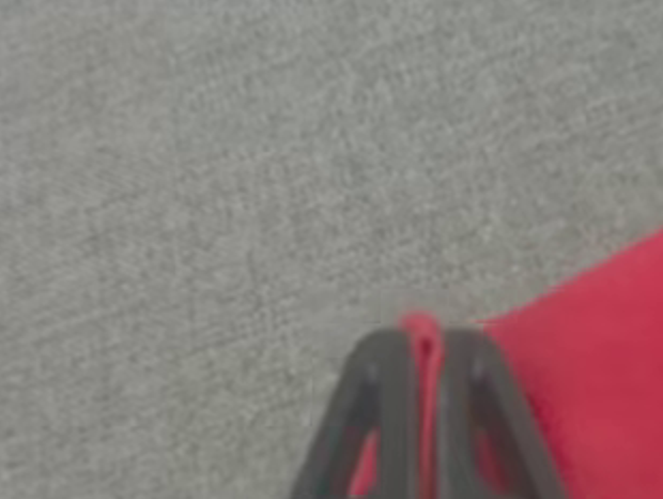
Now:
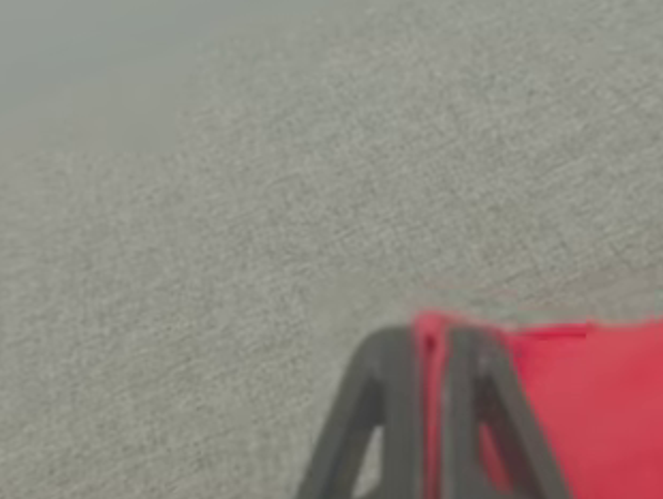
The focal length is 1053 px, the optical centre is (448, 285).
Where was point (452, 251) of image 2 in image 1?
out of view
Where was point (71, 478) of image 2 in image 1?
out of view
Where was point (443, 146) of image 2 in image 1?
out of view
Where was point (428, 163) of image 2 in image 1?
out of view
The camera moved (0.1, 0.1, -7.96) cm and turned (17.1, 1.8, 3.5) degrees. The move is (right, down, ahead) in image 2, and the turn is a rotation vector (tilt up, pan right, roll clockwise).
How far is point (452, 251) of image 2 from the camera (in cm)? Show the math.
In image 1: out of view, so can't triangulate
Depth by eye: about 22.7 cm
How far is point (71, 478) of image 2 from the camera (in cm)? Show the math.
In image 1: out of view, so can't triangulate
Depth by eye: about 20.7 cm
